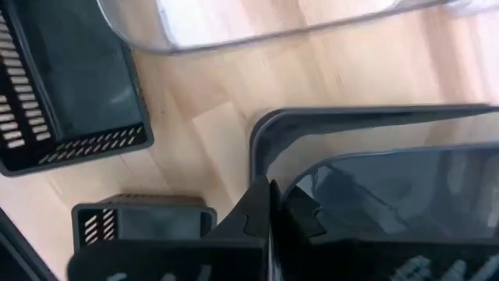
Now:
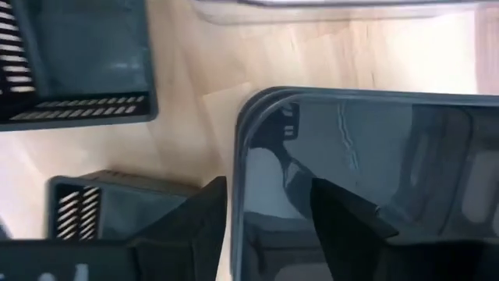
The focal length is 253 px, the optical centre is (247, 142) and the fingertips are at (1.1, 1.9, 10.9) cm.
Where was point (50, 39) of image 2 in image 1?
[59, 92]
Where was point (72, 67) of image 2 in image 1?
[79, 112]
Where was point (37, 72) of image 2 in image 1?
[51, 120]
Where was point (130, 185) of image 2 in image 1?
[142, 203]
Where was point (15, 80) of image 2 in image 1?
[37, 131]
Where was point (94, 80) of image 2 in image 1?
[99, 119]
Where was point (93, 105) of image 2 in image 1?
[101, 141]
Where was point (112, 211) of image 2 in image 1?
[129, 227]
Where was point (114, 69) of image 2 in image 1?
[113, 108]
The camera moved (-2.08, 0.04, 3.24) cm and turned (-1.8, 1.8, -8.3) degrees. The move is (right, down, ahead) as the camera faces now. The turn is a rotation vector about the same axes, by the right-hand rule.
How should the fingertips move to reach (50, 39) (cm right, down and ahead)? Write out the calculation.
Same point in image 1: (59, 92)
Lens distortion: small
Without the rotation = (59, 92) rotated by (1.8, -1.8, 8.3) degrees = (55, 54)
Shift in y = 54 - 39 = 15 px
Pixels from centre = 54 - 142 = -88 px
Depth = (focal length × move down - pixels from centre × move ahead) / shift = (253 × 0.04 - (-88) × 3.24) / 15 = (10.12 - (-285.12)) / 15 = 295.24 / 15 = 19.7 cm
Right of the camera ≈ -15.6 cm
Down from the camera ≈ -8.1 cm
From the fingertips = (right, down, depth) - fingertips = (-15.6, -8.1, 19.7) - (1.1, 1.9, 10.9) = (-16.7, -10.0, 8.8) cm
Between the fingers? no
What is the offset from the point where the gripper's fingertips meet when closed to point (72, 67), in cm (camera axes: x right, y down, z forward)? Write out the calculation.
Same point in image 1: (79, 112)
Lens distortion: small
Without the rotation = (79, 112) rotated by (1.8, -1.8, 8.3) degrees = (73, 78)
Shift in y = 78 - 67 = 11 px
Pixels from centre = 78 - 142 = -64 px
Depth = (focal length × move down - pixels from centre × move ahead) / shift = (253 × 0.04 - (-64) × 3.24) / 11 = (10.12 - (-207.36)) / 11 = 217.48 / 11 = 19.8 cm
Right of the camera ≈ -13.9 cm
Down from the camera ≈ -5.9 cm
From the fingertips = (right, down, depth) - fingertips = (-13.9, -5.9, 19.8) - (1.1, 1.9, 10.9) = (-15.0, -7.8, 8.9) cm
Between the fingers? no
